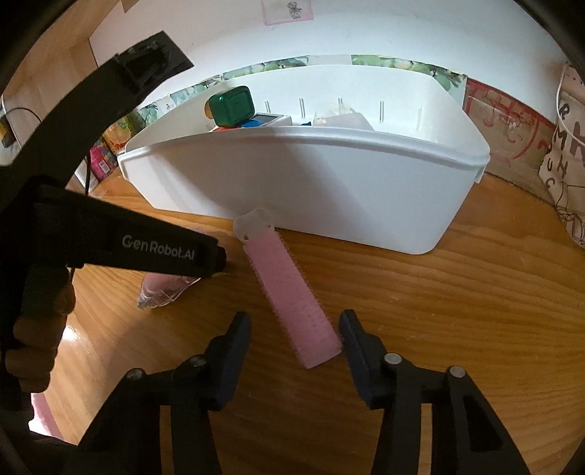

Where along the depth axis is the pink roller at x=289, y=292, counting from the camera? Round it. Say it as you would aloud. twelve centimetres
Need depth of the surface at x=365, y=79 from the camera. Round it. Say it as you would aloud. twenty-two centimetres
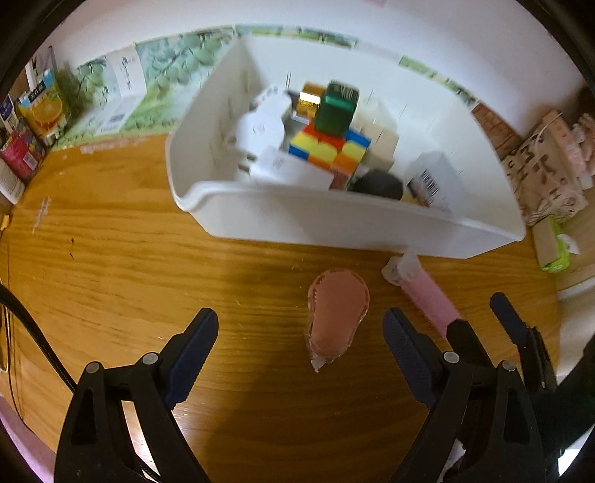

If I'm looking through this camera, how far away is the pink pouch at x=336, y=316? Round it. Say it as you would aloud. sixteen centimetres
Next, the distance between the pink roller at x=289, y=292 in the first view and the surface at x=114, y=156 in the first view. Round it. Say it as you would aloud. sixty-two centimetres
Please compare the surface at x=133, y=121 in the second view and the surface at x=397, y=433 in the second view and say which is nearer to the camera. the surface at x=397, y=433 in the second view
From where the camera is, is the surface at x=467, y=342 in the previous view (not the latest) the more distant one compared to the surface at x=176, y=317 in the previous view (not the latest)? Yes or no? no
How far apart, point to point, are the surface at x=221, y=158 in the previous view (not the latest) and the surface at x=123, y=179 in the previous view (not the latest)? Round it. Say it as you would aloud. thirty-nine centimetres
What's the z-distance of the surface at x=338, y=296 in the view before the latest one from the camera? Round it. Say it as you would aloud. fourteen centimetres
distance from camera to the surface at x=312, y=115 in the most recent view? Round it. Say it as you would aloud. sixteen centimetres
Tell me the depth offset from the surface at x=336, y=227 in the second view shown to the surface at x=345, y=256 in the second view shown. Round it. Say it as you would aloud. five centimetres
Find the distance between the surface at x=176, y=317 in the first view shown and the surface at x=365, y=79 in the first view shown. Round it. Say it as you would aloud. thirty-four centimetres
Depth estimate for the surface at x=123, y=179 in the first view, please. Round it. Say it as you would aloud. thirty-four centimetres
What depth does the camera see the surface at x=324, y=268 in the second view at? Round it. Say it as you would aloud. nineteen centimetres
